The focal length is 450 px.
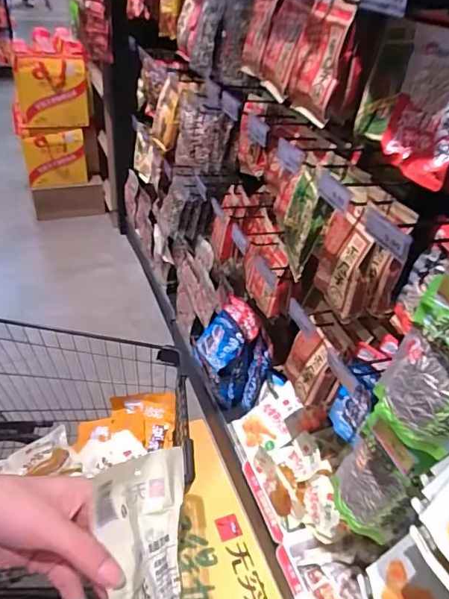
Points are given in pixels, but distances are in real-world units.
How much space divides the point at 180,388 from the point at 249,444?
1.881ft

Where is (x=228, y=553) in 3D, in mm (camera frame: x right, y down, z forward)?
(10, 726, 1258)

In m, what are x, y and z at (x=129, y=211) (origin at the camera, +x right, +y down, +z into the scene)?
(-0.482, -0.439, 2.246)

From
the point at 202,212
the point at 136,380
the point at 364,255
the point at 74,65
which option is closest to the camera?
the point at 364,255

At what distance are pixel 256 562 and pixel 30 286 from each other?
1443mm

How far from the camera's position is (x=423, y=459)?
28.22 inches

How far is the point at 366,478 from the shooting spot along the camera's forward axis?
866mm

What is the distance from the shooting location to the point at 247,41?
1.236m

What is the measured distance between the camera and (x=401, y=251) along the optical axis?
0.690m

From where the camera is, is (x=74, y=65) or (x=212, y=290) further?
(x=74, y=65)

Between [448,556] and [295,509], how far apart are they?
59.9 centimetres

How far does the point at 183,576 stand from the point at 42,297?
1.285 metres

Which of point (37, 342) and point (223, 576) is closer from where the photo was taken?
point (37, 342)

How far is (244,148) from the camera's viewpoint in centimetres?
133.3

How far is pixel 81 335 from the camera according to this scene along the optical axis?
895 mm

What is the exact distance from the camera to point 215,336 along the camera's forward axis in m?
1.597

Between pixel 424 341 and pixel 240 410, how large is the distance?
86.7cm

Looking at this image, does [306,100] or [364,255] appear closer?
[364,255]

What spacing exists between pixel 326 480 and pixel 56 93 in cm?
203.3

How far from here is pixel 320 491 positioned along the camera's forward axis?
115.7cm

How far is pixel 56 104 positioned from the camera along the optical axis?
7.063 feet

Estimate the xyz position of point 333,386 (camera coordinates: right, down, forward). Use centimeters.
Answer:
(24.7, 20.2, 103.6)

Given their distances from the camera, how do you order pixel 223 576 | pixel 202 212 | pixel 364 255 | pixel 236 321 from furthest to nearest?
1. pixel 202 212
2. pixel 236 321
3. pixel 223 576
4. pixel 364 255
